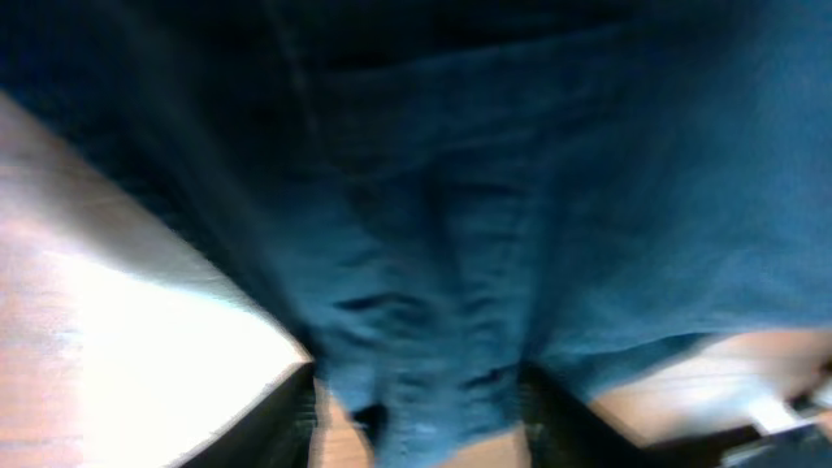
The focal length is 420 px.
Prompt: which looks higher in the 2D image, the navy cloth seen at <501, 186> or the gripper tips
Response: the navy cloth seen at <501, 186>

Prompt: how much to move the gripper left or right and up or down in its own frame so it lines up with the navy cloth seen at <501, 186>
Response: right: 17 mm, up: 45 mm

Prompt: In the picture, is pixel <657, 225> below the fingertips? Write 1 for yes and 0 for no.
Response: 0

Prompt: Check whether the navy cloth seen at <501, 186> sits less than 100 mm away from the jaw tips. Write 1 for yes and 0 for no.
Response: 1

